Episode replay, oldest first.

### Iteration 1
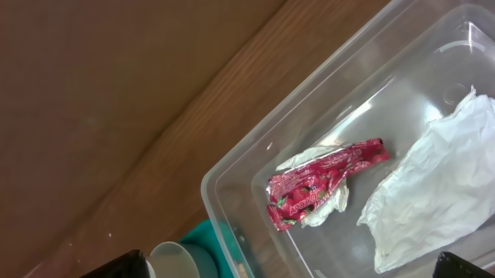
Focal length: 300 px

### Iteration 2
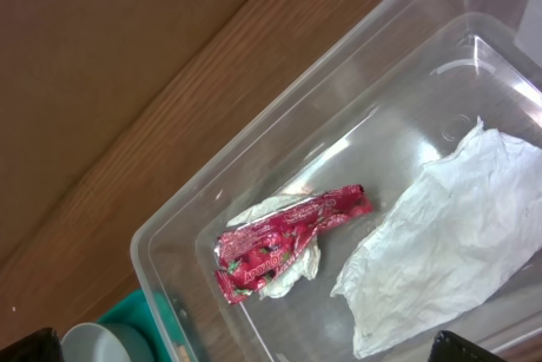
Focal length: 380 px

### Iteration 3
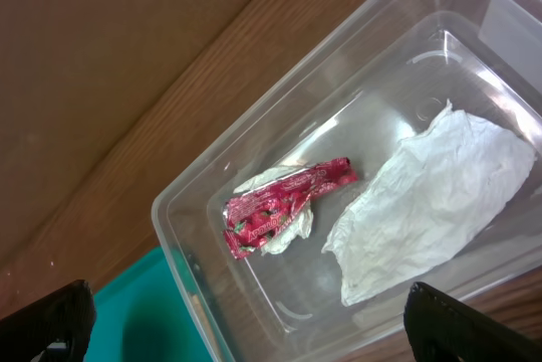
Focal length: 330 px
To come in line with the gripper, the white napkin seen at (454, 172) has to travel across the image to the left.
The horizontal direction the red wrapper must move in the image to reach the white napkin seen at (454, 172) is right.
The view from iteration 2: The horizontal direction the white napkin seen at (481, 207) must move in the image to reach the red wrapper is left.
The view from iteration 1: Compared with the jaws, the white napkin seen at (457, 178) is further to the right in the image.
